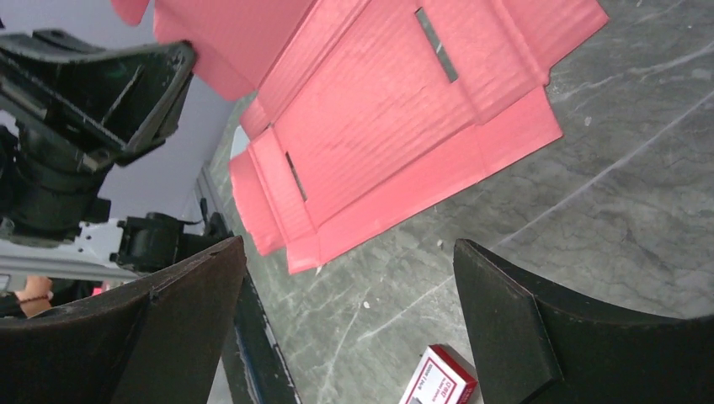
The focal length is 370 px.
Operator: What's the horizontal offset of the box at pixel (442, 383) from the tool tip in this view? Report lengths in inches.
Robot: 2.3 inches right.
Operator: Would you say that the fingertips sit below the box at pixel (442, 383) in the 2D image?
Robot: No.
